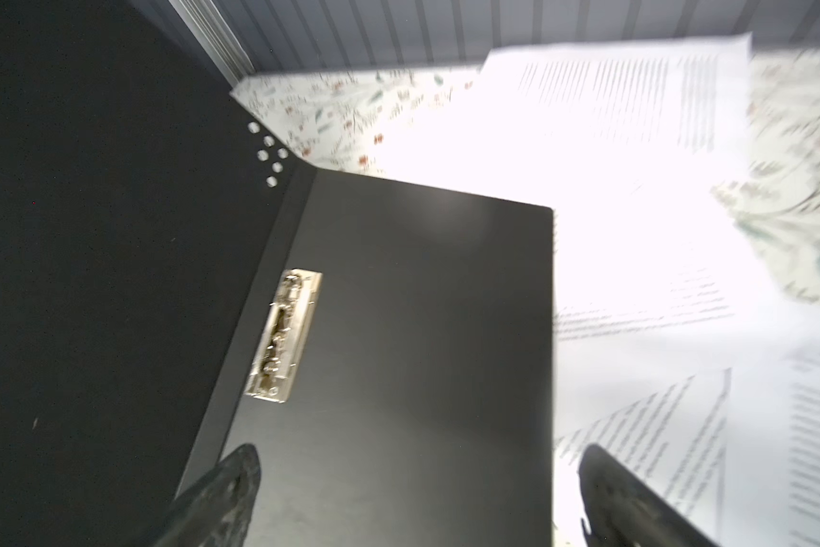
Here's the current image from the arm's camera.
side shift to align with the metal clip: 10.4 cm left
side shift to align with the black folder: 16.7 cm left
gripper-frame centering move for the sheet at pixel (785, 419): 23.9 cm right, then 8.2 cm down
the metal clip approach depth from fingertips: 13.5 cm
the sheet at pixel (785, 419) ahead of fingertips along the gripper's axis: 8.3 cm
